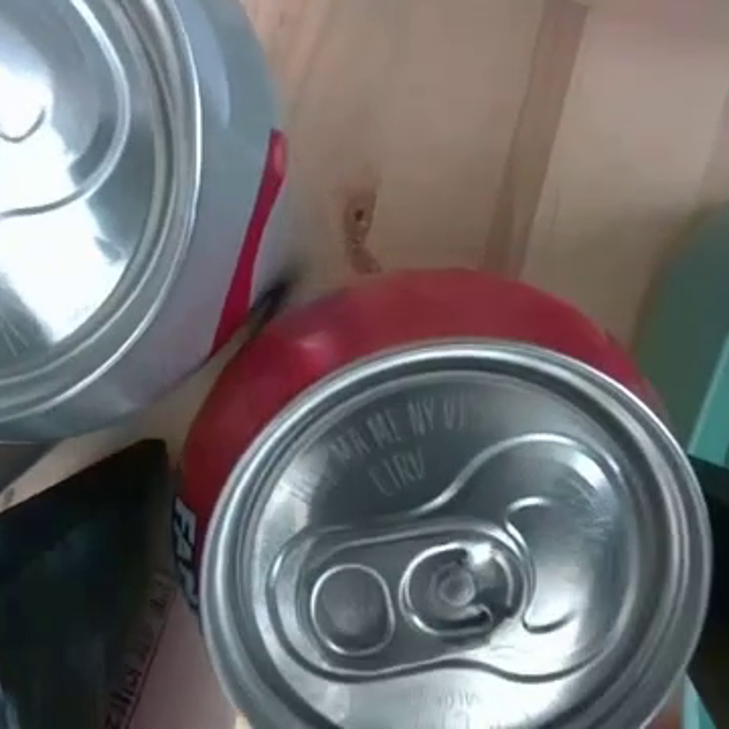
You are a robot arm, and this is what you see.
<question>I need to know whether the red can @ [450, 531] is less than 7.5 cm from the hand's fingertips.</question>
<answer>yes</answer>
